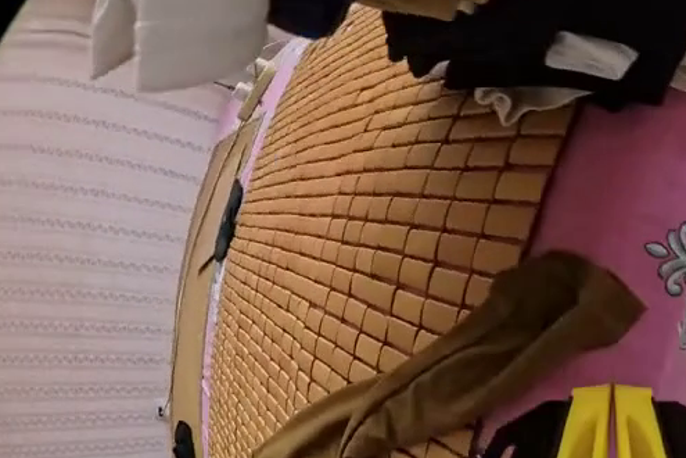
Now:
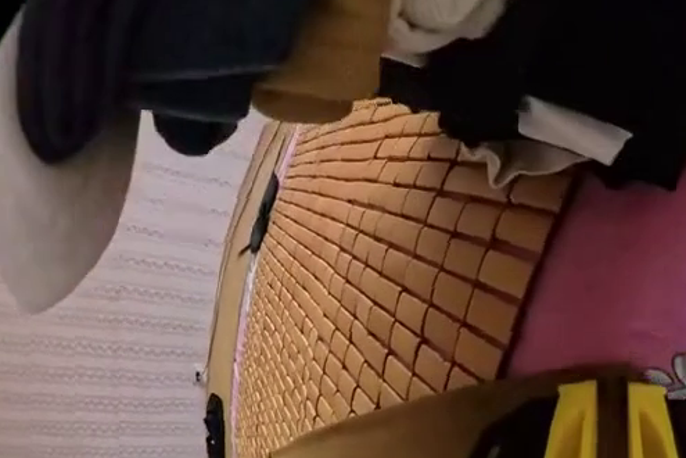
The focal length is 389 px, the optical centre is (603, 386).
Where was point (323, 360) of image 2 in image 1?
[318, 324]
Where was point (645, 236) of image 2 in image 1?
[638, 144]
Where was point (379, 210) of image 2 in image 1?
[376, 171]
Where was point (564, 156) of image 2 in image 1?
[571, 89]
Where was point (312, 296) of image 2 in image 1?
[299, 272]
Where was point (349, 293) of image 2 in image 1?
[346, 252]
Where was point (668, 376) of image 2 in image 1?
[668, 251]
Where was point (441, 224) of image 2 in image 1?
[450, 164]
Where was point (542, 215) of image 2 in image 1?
[551, 139]
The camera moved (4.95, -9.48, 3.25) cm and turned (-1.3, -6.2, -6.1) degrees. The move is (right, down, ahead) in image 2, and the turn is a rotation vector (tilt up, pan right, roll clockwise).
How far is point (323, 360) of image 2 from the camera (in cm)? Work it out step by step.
Same point in image 1: (318, 324)
Lens distortion: too large to triangulate
Estimated depth ≈ 43.0 cm
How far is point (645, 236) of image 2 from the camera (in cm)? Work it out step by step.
Same point in image 1: (638, 144)
Lens distortion: too large to triangulate
Estimated depth ≈ 21.9 cm
